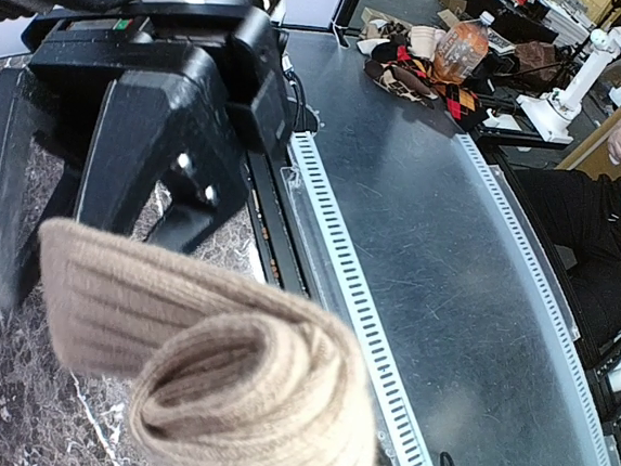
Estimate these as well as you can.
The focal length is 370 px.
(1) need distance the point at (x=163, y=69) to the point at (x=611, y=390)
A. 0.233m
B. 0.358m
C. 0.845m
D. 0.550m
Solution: C. 0.845m
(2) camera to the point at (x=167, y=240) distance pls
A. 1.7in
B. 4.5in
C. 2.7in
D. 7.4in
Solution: B. 4.5in
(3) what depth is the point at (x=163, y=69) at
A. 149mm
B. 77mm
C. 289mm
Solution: B. 77mm
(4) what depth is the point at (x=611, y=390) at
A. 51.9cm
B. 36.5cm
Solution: A. 51.9cm
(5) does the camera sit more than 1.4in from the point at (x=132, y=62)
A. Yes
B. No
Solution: A. Yes
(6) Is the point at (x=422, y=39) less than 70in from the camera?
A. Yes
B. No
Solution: A. Yes
